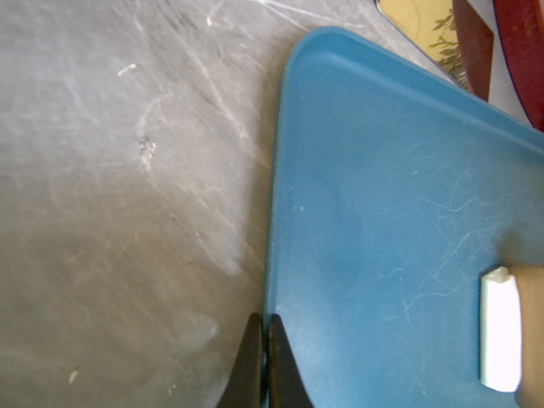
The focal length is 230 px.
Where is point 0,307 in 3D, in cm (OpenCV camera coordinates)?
(-8.0, 2.8, 6.4)

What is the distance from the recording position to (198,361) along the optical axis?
0.289 feet

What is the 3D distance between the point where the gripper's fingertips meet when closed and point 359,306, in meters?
0.06

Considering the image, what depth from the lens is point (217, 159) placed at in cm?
9.3

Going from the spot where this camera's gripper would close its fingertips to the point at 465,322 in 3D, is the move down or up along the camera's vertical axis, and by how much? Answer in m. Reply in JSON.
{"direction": "down", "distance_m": 0.026}

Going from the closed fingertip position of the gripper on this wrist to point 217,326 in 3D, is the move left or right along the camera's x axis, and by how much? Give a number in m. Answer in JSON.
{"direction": "left", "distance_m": 0.017}

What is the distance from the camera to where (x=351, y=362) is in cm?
11.7

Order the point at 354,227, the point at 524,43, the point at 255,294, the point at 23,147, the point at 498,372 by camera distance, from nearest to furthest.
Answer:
the point at 23,147, the point at 255,294, the point at 354,227, the point at 498,372, the point at 524,43

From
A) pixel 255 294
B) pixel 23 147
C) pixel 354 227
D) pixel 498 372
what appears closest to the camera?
pixel 23 147

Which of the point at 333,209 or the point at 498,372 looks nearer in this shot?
the point at 333,209

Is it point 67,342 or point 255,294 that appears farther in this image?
point 255,294

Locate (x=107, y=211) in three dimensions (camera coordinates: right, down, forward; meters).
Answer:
(-0.057, 0.002, 0.076)

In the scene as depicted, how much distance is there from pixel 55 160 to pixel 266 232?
0.08 metres

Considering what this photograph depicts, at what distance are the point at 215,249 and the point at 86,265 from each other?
1.69 inches

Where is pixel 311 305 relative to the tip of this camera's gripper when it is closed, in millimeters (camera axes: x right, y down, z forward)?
(23, -4, 12)

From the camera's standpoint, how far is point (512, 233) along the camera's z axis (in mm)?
190

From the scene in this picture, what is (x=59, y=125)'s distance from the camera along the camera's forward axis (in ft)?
0.23

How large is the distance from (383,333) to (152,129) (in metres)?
0.14

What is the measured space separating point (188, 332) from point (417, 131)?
0.16m

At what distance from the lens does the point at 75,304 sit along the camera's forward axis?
7.2 cm

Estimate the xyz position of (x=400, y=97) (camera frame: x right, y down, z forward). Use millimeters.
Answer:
(78, -61, 142)

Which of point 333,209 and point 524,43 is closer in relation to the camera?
point 333,209

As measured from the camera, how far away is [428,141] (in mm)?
152

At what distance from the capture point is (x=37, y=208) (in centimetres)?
6.8

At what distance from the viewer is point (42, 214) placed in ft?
0.22

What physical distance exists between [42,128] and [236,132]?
0.07 metres

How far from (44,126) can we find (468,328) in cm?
24.3
